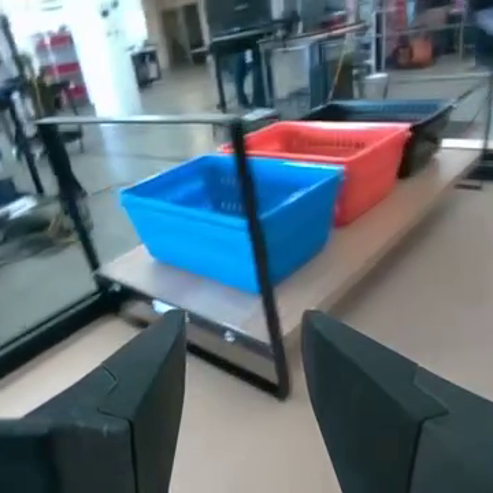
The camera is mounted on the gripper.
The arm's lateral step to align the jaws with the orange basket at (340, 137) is 13.4 centimetres to the right.
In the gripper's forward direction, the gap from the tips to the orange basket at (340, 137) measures 39.3 centimetres.
